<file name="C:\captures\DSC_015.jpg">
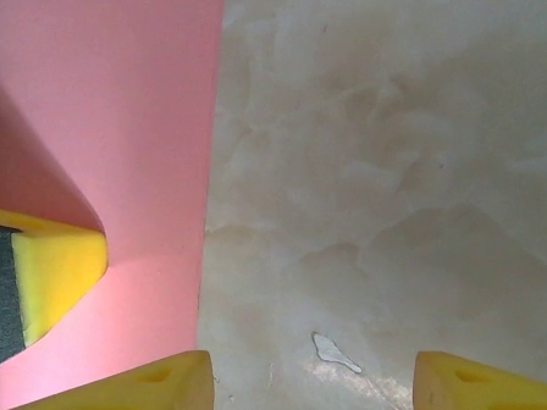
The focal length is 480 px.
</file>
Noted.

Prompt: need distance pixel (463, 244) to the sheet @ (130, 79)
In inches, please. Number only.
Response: 4.7

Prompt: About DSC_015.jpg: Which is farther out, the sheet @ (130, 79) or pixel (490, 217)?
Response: sheet @ (130, 79)

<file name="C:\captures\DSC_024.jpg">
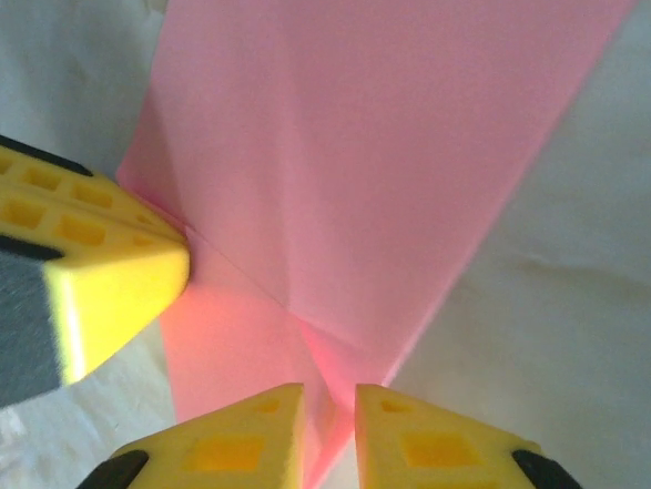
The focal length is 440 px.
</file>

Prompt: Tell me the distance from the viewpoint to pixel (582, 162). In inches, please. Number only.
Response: 2.9

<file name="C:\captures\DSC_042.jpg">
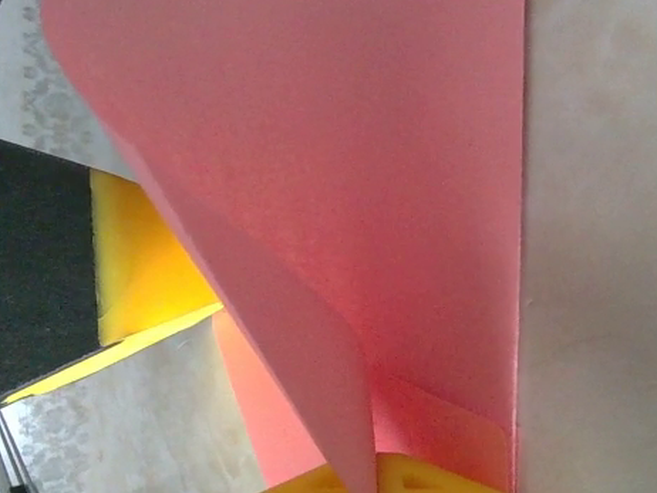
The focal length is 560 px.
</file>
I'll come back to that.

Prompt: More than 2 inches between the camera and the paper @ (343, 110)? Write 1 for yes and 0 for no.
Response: 1

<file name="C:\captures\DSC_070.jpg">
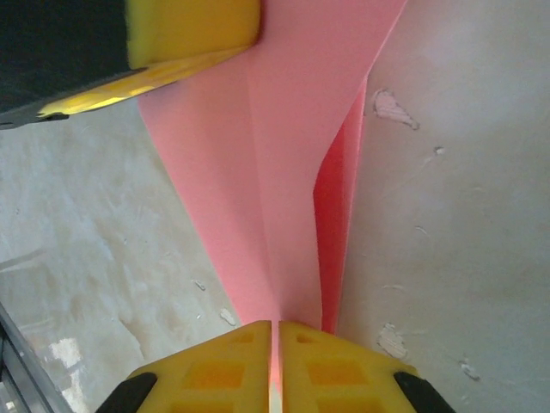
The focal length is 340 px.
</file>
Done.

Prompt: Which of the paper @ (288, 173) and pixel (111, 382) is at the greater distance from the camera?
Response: pixel (111, 382)

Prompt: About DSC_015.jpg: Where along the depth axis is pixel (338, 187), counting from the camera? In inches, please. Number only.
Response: 5.0

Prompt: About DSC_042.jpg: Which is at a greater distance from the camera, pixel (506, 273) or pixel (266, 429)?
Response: pixel (266, 429)

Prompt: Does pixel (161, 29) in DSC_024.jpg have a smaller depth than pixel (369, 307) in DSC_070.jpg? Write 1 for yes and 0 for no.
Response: 0

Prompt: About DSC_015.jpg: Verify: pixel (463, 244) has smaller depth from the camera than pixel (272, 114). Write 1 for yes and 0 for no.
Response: 1

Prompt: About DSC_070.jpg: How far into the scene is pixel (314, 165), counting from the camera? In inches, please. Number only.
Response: 3.5

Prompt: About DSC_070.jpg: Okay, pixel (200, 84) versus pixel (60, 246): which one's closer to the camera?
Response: pixel (200, 84)

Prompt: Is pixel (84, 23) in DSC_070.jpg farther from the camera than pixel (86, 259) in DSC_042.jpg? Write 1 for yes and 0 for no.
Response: 0

